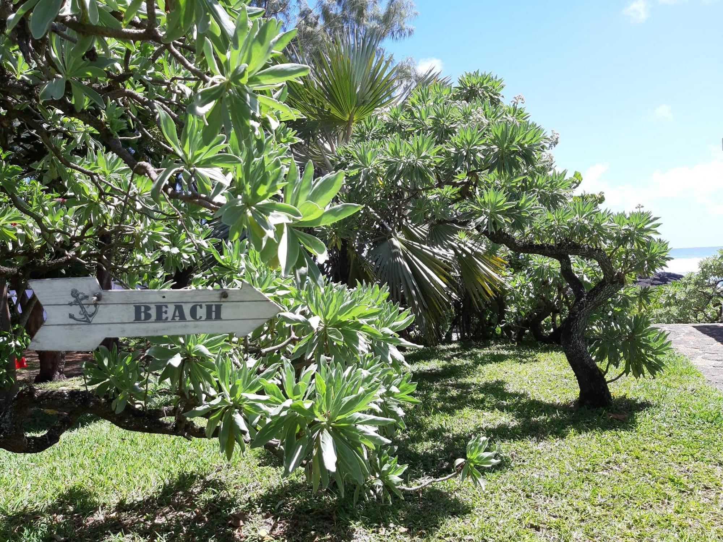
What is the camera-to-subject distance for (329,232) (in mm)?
4539

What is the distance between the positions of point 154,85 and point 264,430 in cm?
120

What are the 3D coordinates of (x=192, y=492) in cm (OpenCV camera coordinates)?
(-110, 145, 324)

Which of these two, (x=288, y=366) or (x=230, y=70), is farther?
(x=288, y=366)

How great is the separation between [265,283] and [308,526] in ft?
5.89

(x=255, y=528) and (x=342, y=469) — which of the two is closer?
(x=342, y=469)

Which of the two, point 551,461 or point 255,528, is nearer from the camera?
point 255,528

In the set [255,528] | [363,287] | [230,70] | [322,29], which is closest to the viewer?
[230,70]

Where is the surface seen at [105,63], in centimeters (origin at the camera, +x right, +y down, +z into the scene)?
(-72, -58, 140)

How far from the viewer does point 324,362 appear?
1365 mm

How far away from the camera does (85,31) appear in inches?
44.6

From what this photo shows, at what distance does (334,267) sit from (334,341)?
5574 mm

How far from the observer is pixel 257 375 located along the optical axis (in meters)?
1.50

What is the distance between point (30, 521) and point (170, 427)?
153 centimetres

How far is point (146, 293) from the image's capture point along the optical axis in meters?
1.23

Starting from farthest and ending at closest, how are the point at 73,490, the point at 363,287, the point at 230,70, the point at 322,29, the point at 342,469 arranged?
the point at 322,29
the point at 73,490
the point at 363,287
the point at 342,469
the point at 230,70

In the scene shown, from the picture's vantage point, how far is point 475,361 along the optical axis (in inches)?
322

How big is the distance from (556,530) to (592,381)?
7.75ft

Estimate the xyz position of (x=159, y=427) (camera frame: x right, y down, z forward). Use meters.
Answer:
(-0.86, 0.67, 2.12)

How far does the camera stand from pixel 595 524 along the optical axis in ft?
9.53

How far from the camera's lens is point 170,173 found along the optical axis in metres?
0.98

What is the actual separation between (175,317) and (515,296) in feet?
27.4

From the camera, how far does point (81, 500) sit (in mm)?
3139
